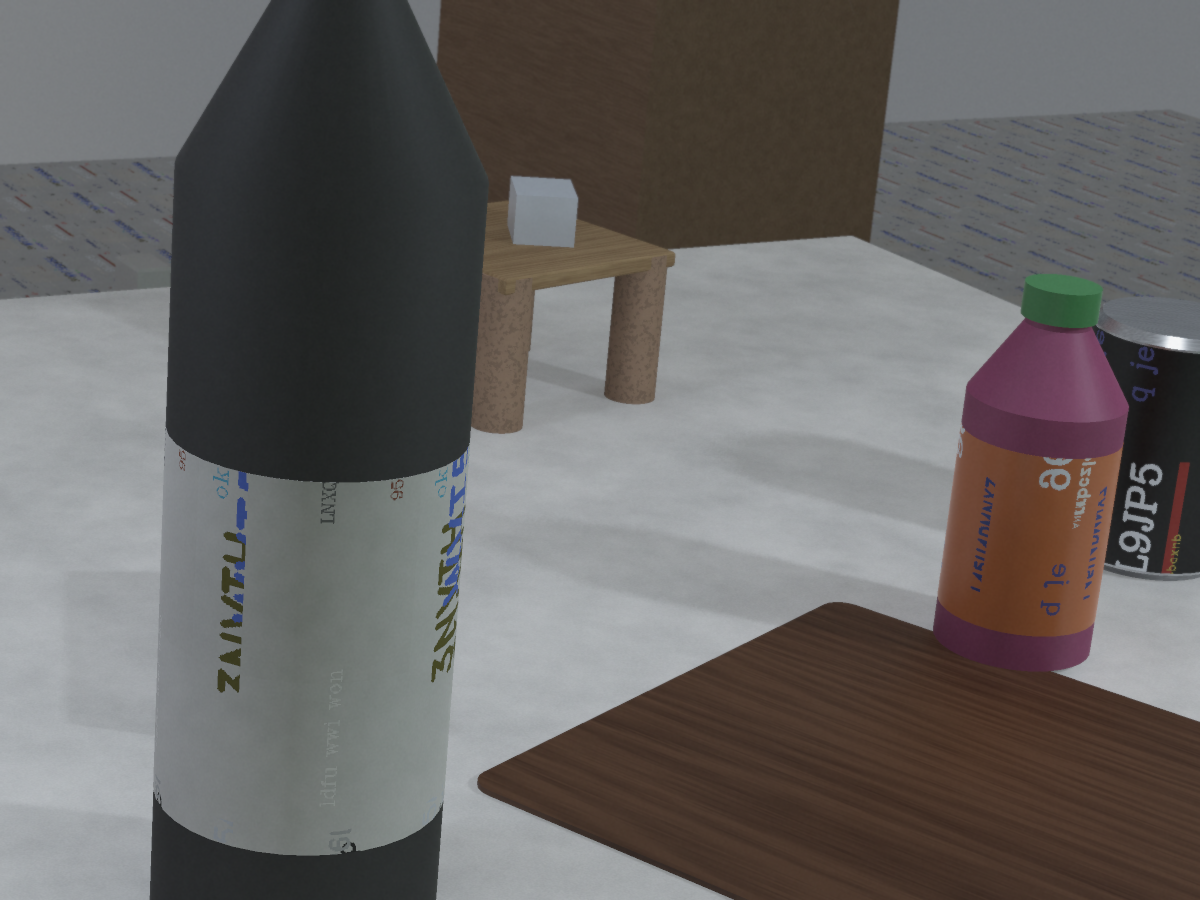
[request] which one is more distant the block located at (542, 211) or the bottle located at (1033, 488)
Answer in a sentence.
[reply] Of the block located at (542, 211) and the bottle located at (1033, 488), the camera is farther from the block.
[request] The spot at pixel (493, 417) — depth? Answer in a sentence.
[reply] From the viewpoint of this photo, the spot at pixel (493, 417) is 1.25 metres away.
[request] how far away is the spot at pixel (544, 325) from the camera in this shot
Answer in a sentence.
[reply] From the lens, the spot at pixel (544, 325) is about 1.44 metres away.
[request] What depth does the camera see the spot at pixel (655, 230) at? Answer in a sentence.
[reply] The image puts the spot at pixel (655, 230) at a depth of 3.98 metres.
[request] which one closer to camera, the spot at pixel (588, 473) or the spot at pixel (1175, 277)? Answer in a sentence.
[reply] Between the spot at pixel (588, 473) and the spot at pixel (1175, 277), the one closer to the camera is the spot at pixel (588, 473).
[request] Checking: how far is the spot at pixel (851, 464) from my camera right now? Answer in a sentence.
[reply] Along the camera's viewing axis, the spot at pixel (851, 464) is 1.26 metres out.
